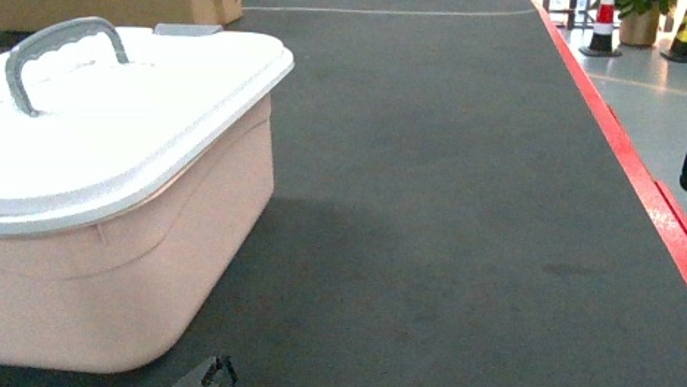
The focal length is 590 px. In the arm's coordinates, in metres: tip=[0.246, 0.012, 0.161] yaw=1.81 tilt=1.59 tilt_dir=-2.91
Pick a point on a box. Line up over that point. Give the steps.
Box: pixel (96, 245)
Where the gripper would land: below the image
Offset right in the image ~ -0.185 m
Offset up in the image ~ 0.201 m
Image right, in the arm's axes = (cos(yaw), sin(yaw)) = (cos(1.81), sin(1.81)) = (-0.237, 0.972)
Image up, in the arm's axes = (-sin(yaw), cos(yaw)) = (-0.972, -0.237)
Move = offset right * image right + offset up * image up = -0.185 * (-0.237, 0.972) + 0.201 * (-0.972, -0.237) = (-0.152, -0.227) m
Goal = tip + move = (0.246, 0.012) + (-0.152, -0.227) = (0.094, -0.215) m
Distance to move = sqrt((-0.152)**2 + (-0.227)**2) = 0.273 m
Lined up before the move (within 0.02 m)? 0.273 >= 0.02, so no
